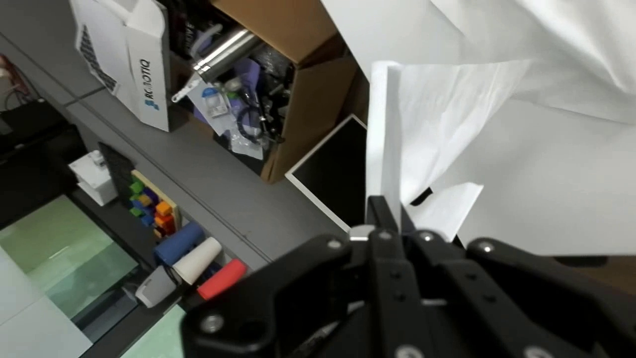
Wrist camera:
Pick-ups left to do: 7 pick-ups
Quick one: depth of the point at (x=278, y=197) (centimetres)?
Answer:
Depth: 135.3 cm.
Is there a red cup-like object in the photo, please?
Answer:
Yes, there is.
depth of the cardboard box seen at (x=308, y=94)
In centimetres, please.
Answer:
Estimated at 108.9 cm.
How far does the camera sit from the point at (x=498, y=139) (centimetres)?
Answer:
49.8 cm, roughly.
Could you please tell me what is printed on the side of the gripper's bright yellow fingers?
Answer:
The gripper's fingers are black, not yellow.
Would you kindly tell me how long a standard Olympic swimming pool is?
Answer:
A standard Olympic swimming pool is 50 metres long.
Tell me the distance between the camera and the point at (x=622, y=90). In centimetres, please.
Answer:
37.9 cm or so.
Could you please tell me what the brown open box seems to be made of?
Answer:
Cardboard
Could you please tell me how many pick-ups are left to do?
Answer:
There are 7 pick-ups left to do.
